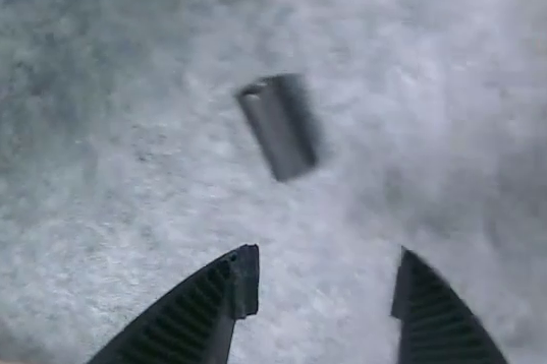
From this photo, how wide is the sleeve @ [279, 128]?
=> 2.3 cm
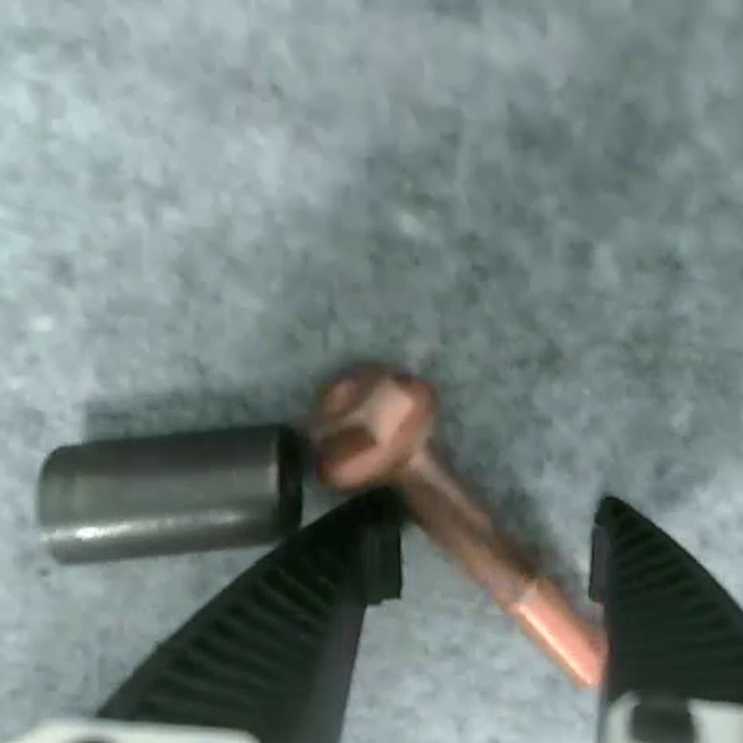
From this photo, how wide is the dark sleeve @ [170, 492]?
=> 1.9 cm
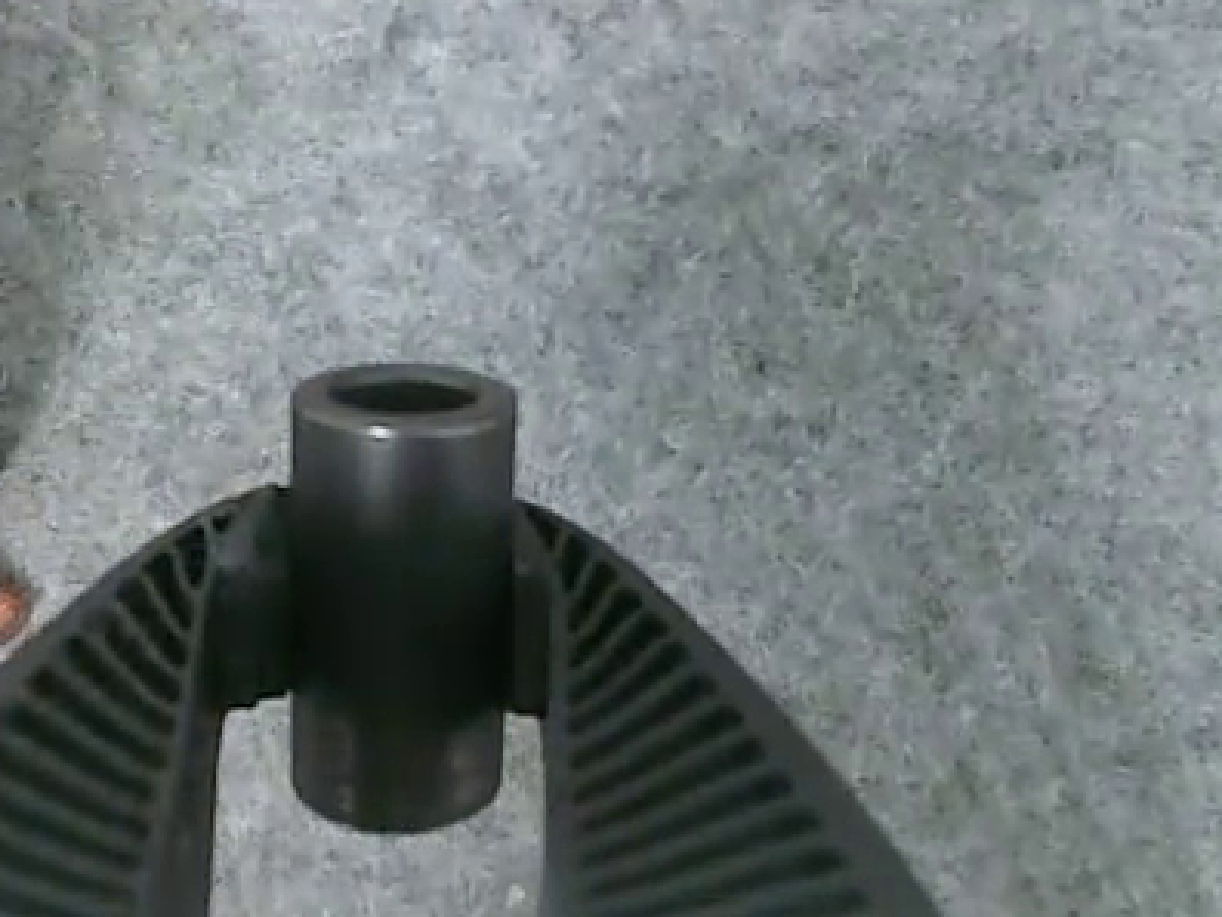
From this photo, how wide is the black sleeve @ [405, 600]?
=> 1.9 cm
